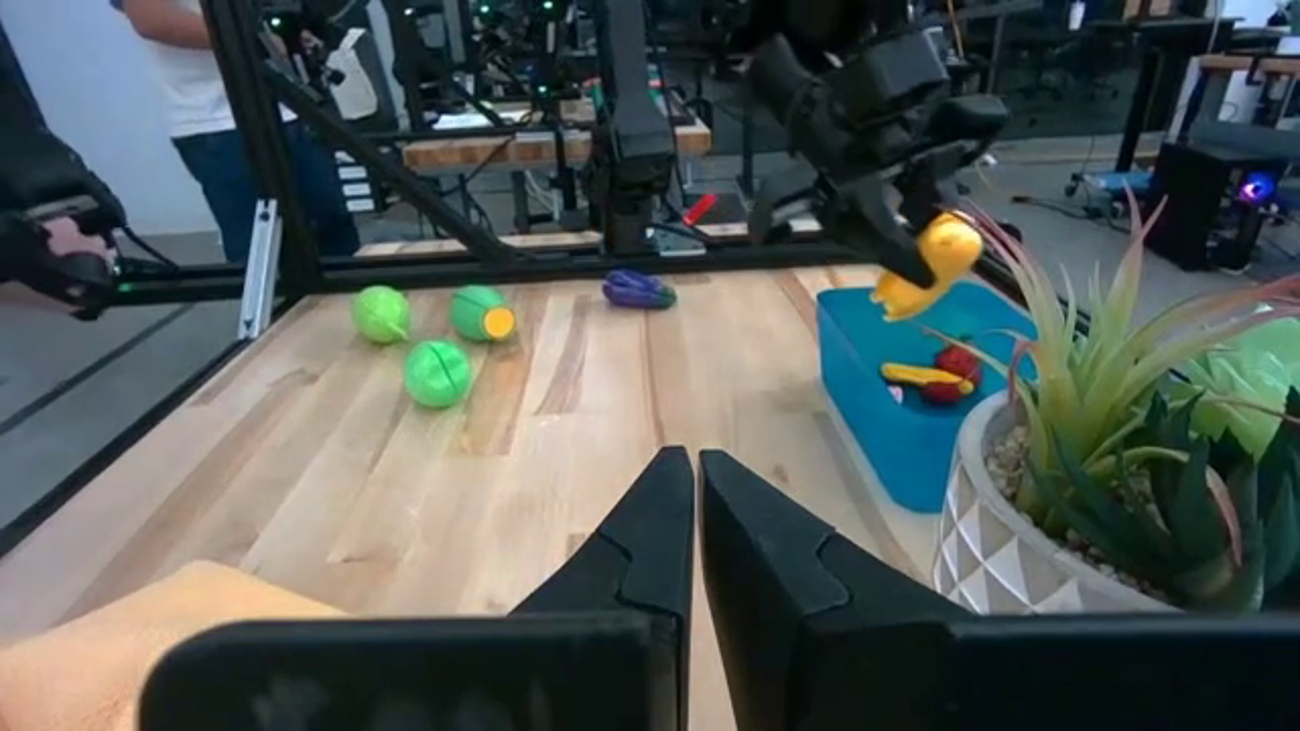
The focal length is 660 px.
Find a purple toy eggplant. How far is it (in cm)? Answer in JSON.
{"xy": [634, 291], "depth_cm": 65.3}
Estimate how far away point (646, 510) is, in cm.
8.0
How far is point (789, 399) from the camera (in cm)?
49.1
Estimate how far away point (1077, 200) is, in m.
3.567
